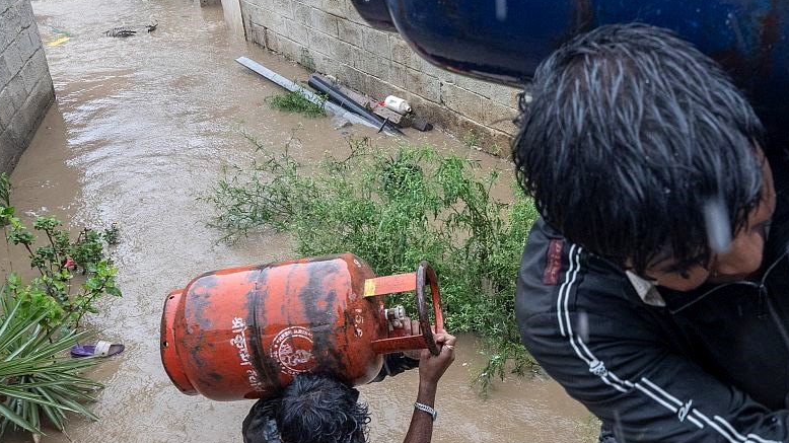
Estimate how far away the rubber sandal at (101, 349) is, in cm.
439.5
